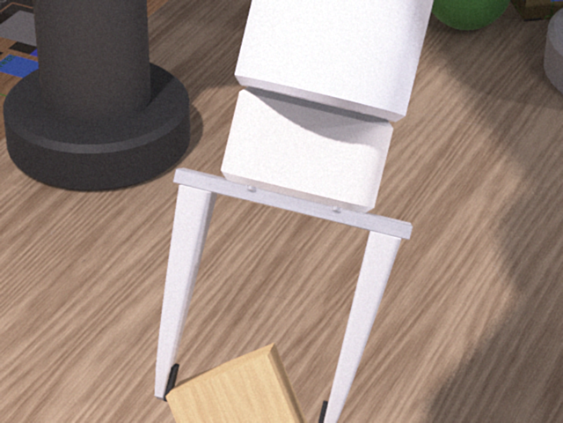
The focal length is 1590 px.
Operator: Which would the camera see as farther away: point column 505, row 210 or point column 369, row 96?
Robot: Point column 505, row 210
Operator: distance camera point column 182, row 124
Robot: 1029 mm
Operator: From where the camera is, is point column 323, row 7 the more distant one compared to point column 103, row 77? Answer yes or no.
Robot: No
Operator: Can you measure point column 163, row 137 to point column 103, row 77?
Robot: 54 mm
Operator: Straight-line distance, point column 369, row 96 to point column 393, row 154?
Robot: 458 mm
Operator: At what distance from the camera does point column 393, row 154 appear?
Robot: 1052 mm
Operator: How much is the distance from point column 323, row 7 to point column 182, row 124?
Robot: 446 mm
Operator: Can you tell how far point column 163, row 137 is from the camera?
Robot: 1012 mm
